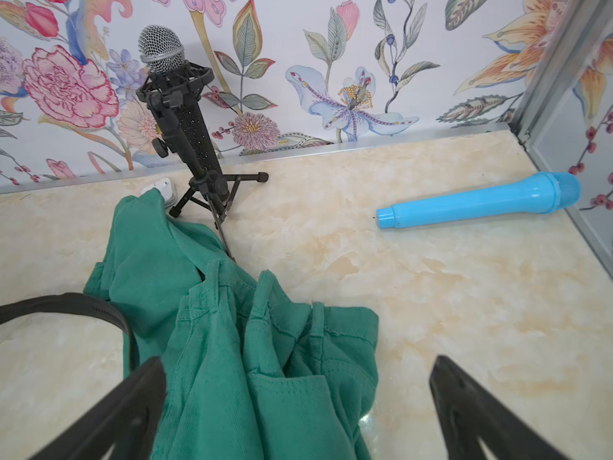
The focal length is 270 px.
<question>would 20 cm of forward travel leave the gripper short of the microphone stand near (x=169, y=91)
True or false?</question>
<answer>true</answer>
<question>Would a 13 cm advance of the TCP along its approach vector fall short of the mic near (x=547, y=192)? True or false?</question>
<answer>true</answer>
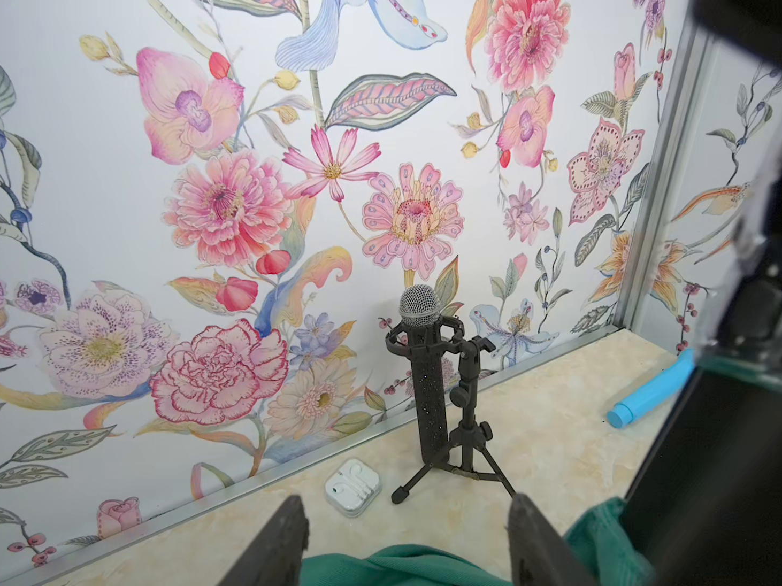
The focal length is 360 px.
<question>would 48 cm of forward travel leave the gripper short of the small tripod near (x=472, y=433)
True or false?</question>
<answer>false</answer>
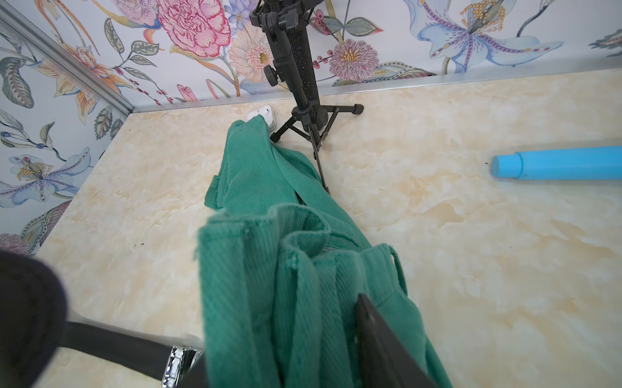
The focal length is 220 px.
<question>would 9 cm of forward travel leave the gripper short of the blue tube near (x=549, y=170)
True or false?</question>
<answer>true</answer>
